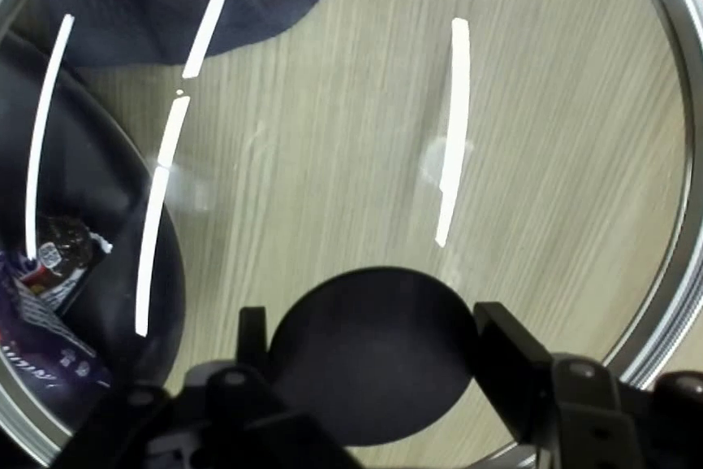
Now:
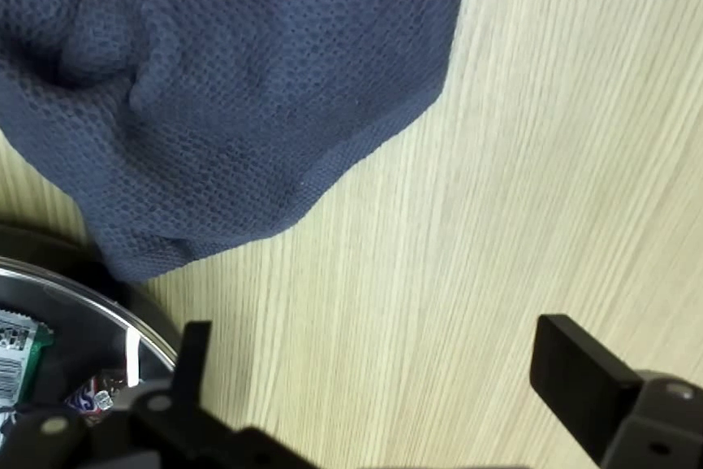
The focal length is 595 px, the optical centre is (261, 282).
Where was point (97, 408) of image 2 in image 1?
[40, 266]
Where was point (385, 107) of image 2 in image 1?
out of view
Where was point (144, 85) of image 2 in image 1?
out of view
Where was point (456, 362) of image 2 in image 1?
[462, 238]
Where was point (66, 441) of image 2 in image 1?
on the gripper
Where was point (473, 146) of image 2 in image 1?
out of view
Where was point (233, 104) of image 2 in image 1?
out of view
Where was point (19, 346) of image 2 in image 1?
out of view
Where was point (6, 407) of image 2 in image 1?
out of view
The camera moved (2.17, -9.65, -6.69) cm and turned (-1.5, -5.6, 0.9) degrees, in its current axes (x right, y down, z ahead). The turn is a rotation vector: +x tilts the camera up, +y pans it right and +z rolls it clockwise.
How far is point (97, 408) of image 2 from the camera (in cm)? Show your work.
Same point in image 1: (40, 266)
Lens distortion: small
With the camera's turn undone = (40, 266) rotated by (1.5, 5.6, -0.9) degrees = (104, 254)
Shift in y = 254 - 408 = -154 px
Pixels from centre = 254 - 282 = -28 px
Depth = (focal length * move down - pixels from centre * move ahead) / shift = (595 * (-9.65) - (-28) * (-6.69)) / (-154) = (-5741.75 - 187.32) / (-154) = -5929.07 / (-154) = 38.5 cm
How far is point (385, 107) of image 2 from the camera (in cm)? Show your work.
Same point in image 1: out of view, so can't triangulate
Estimated depth ~ 29.8 cm
